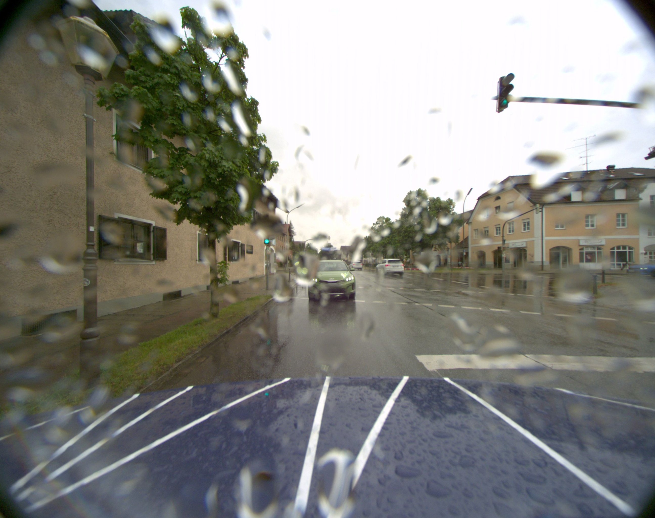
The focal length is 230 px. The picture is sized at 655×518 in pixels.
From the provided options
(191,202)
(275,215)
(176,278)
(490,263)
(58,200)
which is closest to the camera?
(191,202)

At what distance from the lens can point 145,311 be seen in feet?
23.2

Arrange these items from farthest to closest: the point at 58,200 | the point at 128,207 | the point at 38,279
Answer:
the point at 128,207 > the point at 58,200 > the point at 38,279

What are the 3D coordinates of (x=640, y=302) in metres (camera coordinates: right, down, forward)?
(11.67, 1.52, 8.62)

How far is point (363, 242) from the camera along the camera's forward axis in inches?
3040

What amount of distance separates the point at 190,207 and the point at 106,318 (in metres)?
4.68

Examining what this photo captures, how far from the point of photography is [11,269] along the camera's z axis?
4386mm

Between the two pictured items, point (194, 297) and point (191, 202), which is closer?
point (191, 202)

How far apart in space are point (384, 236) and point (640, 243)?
38.0 meters

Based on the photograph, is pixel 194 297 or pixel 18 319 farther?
pixel 194 297

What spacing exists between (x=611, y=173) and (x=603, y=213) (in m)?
9.69

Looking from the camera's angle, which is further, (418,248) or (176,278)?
(418,248)

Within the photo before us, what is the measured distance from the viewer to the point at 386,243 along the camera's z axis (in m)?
55.2

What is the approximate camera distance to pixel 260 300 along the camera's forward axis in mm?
9003

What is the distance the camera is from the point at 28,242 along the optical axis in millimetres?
4626

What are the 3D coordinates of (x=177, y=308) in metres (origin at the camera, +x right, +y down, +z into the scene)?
(-5.03, 1.55, 7.65)

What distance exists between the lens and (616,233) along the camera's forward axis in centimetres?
2633

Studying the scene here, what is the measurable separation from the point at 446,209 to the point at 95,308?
40234mm

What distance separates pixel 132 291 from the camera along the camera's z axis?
6902mm

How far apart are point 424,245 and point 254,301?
34.7 m

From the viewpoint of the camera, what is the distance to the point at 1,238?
4233 mm

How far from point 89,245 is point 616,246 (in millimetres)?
46868

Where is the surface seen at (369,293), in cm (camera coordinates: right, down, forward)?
(191, 151, 1083)
